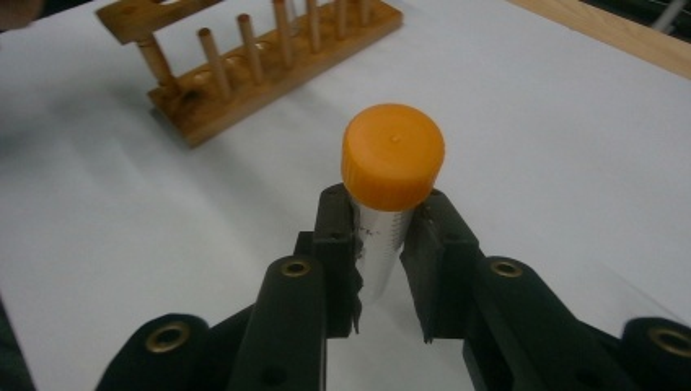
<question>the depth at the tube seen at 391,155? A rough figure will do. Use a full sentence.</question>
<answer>The tube seen at 391,155 is at a depth of 2 inches.</answer>
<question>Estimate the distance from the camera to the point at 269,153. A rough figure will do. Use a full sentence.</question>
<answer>From where the picture was taken, the point at 269,153 is about 11 inches away.</answer>
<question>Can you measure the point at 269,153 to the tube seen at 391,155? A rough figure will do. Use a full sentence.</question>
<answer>The estimated distance from the tube seen at 391,155 to the point at 269,153 is 9 inches.</answer>
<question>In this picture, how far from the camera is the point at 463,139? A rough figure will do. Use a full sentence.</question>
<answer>The range from the camera to the point at 463,139 is 11 inches.</answer>
